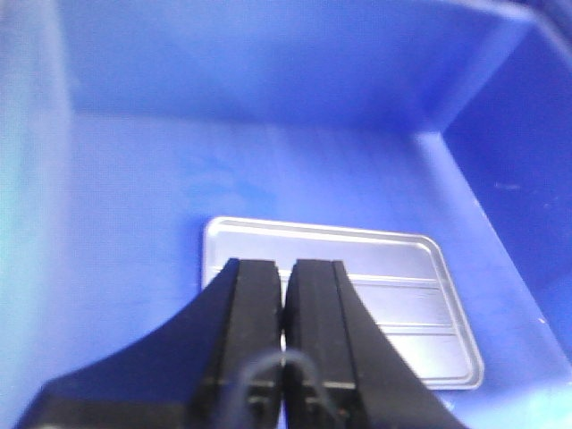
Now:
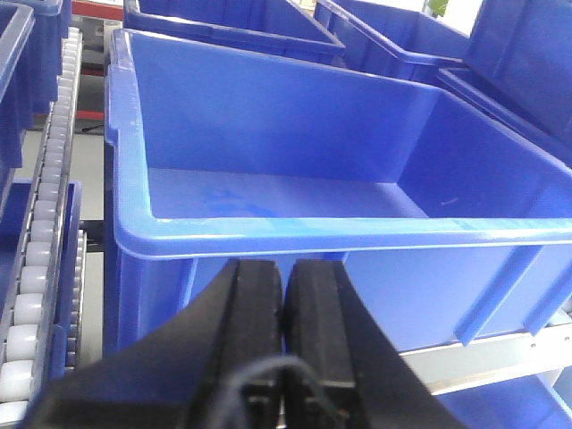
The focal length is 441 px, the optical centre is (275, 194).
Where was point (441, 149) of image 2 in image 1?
[515, 109]
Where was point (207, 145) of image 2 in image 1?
[186, 88]
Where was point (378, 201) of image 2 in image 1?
[414, 167]
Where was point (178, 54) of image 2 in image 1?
out of view
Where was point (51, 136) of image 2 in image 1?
out of view
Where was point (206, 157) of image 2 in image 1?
[186, 104]
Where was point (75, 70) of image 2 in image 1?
out of view
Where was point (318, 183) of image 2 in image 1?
[338, 138]
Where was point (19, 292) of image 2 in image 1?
out of view
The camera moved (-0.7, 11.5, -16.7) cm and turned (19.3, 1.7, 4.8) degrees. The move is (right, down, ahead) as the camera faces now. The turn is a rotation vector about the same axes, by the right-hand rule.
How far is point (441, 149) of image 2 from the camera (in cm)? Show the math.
Same point in image 1: (515, 109)
Lens distortion: small
With the camera's turn undone = (515, 109) rotated by (-19.3, -1.7, -4.8) degrees = (493, 240)
Shift in y = 240 - 149 = 91 px
Pixels from centre = 240 - 194 = 46 px
Depth = (focal length * move down - pixels from centre * move ahead) / shift = (441 * 11.5 - 46 * (-16.7)) / 91 = (5071.5 - (-768.2)) / 91 = 5839.7 / 91 = 64.2 cm
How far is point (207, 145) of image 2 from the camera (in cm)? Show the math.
Same point in image 1: (186, 88)
Lens distortion: small
With the camera's turn undone = (186, 88) rotated by (-19.3, -1.7, -4.8) degrees = (172, 247)
Shift in y = 247 - 145 = 102 px
Pixels from centre = 247 - 194 = 53 px
Depth = (focal length * move down - pixels from centre * move ahead) / shift = (441 * 11.5 - 53 * (-16.7)) / 102 = (5071.5 - (-885.1)) / 102 = 5956.6 / 102 = 58.4 cm
